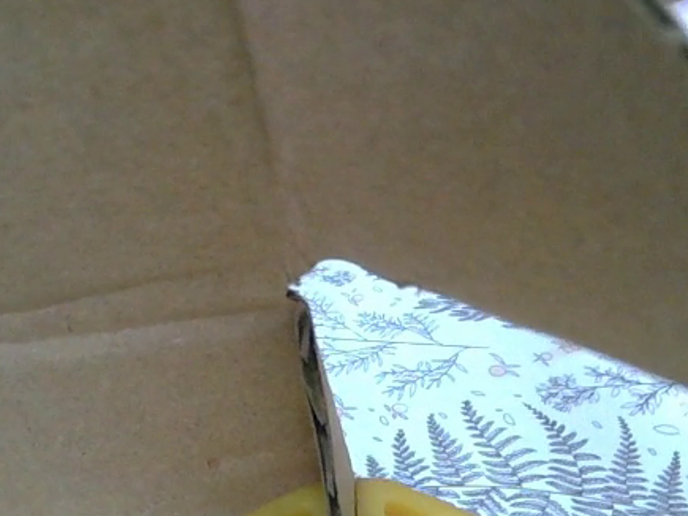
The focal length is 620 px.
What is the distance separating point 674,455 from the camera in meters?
0.268

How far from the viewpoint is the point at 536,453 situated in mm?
280

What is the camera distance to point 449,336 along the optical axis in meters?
0.355

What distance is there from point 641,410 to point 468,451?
3.35 inches

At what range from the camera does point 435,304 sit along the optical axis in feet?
1.250

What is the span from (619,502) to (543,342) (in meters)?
0.101

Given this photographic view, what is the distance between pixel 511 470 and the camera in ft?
0.900

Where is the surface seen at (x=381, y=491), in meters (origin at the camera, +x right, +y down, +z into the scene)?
(0.005, 0.032, 0.085)

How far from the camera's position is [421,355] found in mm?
345

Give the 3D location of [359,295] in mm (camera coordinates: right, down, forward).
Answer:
(10, 24, 401)

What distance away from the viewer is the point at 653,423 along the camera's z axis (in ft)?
0.930

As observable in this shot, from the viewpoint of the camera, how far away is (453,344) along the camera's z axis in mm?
349

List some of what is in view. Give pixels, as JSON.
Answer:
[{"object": "box wall", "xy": [65, 141]}]
